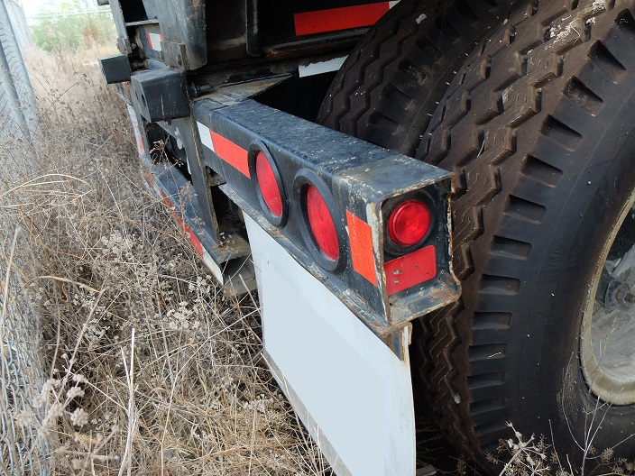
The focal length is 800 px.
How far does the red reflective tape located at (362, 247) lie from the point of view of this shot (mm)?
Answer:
Approximately 905 mm
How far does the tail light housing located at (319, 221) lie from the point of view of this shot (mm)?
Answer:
Approximately 1004 mm
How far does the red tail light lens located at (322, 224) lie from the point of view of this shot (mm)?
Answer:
Approximately 1000 mm
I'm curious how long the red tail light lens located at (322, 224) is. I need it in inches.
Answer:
Approximately 3.9 in
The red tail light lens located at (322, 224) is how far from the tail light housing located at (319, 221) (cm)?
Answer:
Approximately 0.6 cm
